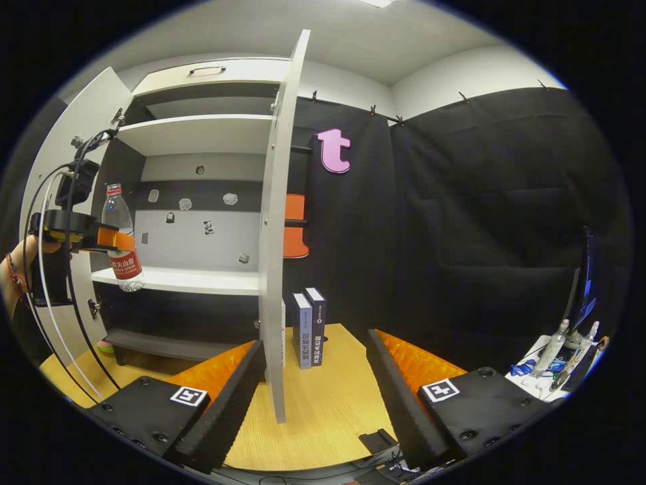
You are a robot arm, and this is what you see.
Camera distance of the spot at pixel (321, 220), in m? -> 1.036 meters.
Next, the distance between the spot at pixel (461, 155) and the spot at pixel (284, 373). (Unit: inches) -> 49.4 inches.
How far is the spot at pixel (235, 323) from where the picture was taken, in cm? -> 68.5 centimeters.
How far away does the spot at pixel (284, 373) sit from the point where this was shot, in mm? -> 594 millimeters.
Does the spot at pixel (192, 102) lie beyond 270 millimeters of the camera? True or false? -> True.
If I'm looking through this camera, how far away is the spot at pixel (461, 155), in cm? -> 78.2 centimeters.
